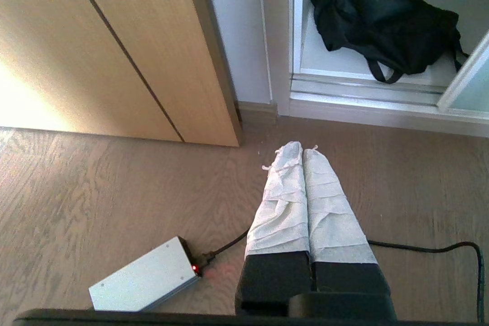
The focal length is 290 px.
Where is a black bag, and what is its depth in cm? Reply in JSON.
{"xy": [384, 31], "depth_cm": 77.7}
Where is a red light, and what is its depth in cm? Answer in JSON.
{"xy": [194, 267], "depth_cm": 64.5}
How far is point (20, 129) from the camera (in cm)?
88.2
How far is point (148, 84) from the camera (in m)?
0.597
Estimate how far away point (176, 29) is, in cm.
45.5
